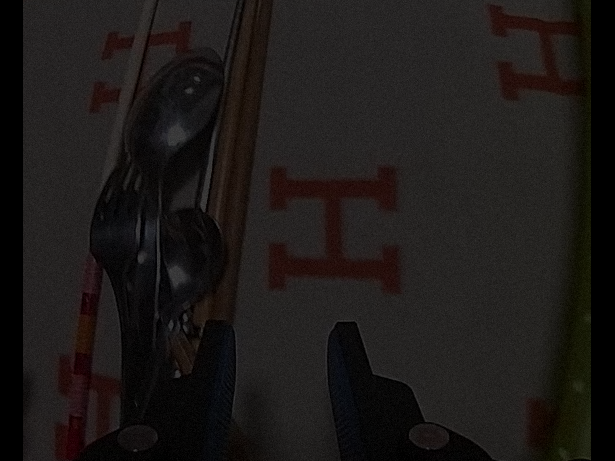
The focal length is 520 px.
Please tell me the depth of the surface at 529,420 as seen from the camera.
15.2 cm.
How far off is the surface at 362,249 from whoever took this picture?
Its depth is about 17.8 cm.
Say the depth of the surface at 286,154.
Maybe 19.2 cm.
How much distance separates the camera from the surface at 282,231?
Depth: 18.5 cm.
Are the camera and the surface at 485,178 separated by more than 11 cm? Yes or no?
yes
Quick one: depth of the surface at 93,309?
19.1 cm.
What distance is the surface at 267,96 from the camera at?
It's roughly 20.0 cm from the lens.
